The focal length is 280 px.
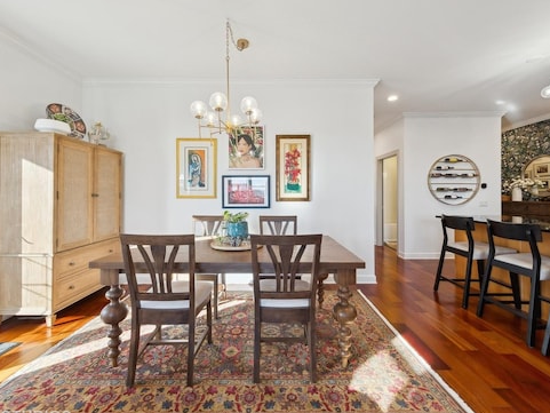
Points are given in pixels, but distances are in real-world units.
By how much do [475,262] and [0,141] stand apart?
16.9 feet

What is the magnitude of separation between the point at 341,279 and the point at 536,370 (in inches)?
57.3

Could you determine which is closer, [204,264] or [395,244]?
[204,264]

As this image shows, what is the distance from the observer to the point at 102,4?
212 centimetres

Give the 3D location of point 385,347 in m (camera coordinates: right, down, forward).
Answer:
(0.85, 1.08, 2.17)

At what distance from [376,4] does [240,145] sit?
211 cm

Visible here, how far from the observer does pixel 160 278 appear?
170 cm

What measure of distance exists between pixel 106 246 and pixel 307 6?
3.20m

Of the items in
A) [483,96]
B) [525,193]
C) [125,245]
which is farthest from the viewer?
[525,193]

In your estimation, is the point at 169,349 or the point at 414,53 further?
the point at 414,53

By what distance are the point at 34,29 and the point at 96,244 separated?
213cm

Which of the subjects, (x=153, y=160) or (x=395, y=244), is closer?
(x=153, y=160)

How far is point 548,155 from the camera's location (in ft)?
17.0

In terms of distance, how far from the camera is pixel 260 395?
1657 millimetres

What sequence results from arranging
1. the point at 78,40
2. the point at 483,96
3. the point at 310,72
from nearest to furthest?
the point at 78,40 < the point at 310,72 < the point at 483,96

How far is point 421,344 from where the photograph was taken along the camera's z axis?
7.28 ft

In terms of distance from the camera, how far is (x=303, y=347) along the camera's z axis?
2.19 m

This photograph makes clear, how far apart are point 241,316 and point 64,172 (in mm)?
2158

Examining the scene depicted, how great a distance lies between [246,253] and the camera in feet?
6.81

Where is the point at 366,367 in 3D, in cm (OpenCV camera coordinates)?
(62, 109, 192)

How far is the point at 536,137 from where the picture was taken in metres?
5.39

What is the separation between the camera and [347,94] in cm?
362

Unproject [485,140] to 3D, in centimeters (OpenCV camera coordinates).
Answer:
(382, -121, 502)
